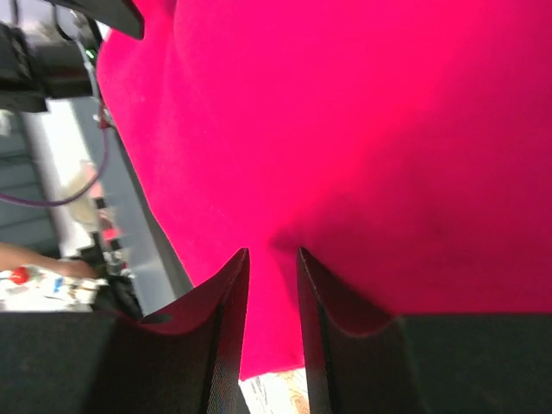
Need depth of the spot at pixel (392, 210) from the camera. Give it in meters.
I'd estimate 0.107 m.
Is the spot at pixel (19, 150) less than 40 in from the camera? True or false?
False
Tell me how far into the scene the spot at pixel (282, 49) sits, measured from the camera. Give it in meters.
That's 0.119 m.
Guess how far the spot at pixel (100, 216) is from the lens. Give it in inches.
Approximately 33.3 in.
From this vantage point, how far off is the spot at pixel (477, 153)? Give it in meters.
0.083 m, roughly.
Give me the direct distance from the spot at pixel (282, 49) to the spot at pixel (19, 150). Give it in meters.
approx 2.575 m
